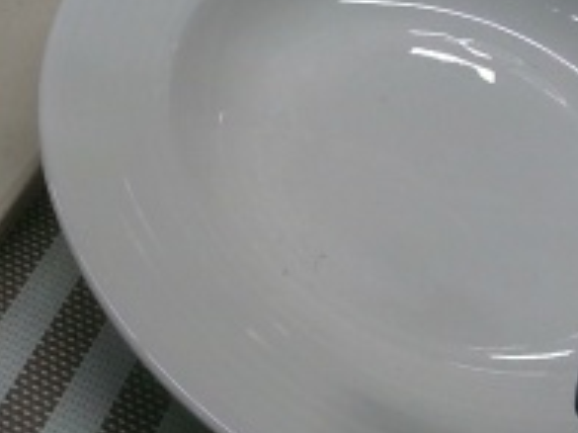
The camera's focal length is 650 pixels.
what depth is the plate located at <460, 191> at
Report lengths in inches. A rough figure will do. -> 7
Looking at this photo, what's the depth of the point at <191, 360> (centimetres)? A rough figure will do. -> 12
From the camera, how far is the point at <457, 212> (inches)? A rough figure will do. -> 7
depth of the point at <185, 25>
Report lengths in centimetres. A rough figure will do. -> 17
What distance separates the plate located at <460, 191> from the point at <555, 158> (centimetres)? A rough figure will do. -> 3
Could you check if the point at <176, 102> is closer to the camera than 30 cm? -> Yes
